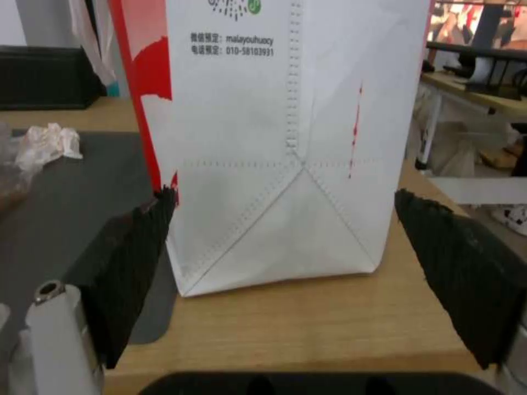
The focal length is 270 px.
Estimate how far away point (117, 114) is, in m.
0.648
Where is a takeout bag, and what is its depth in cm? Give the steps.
Location: (274, 165)
Edge pixels: (153, 148), (404, 148)
Size in pixels = 404 − 153 = 251 px
Physical size ≈ 21.1 cm
Distance = focal length × physical size ÷ size in pixels = 270 × 21.1 ÷ 251 = 22.7 cm
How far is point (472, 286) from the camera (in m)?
0.084
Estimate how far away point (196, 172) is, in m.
0.207
